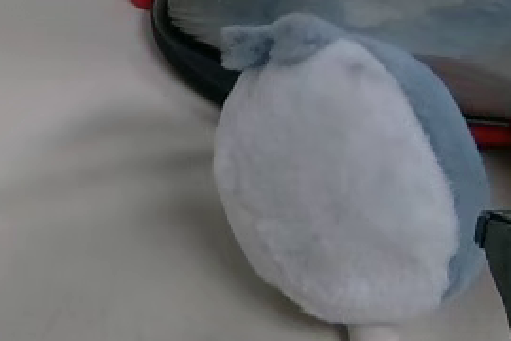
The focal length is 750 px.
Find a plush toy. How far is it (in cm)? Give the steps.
Position in the image: (352, 184)
Endpoints: (221, 38), (456, 293)
Size in pixels = √((456 - 221)² + (293 - 38)²) = 347 px
Actual size ≈ 7.9 cm
Depth = focal length · actual size / size in pixels = 750 · 7.9 / 347 = 17.1 cm
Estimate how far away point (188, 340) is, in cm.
19.6
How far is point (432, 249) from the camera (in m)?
0.160
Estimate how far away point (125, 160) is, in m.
0.246
